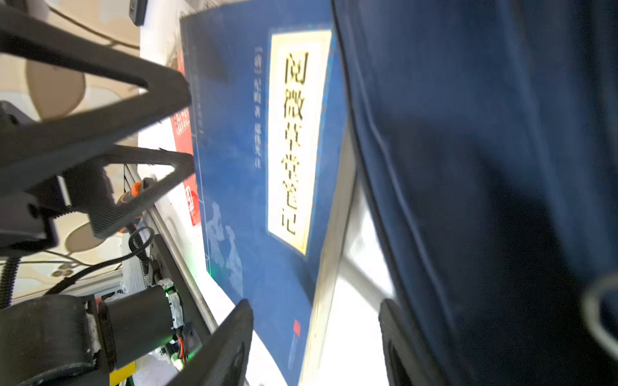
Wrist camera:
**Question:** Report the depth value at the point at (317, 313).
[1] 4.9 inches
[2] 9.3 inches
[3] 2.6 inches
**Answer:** 1

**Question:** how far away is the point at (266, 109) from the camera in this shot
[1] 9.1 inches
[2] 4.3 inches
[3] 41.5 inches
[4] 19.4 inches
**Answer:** 2

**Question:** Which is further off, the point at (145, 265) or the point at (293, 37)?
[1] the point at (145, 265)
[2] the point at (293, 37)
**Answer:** 1

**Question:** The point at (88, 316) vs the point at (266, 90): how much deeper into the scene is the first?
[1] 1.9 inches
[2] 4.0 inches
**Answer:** 2

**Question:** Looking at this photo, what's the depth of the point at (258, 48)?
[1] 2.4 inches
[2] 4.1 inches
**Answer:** 2

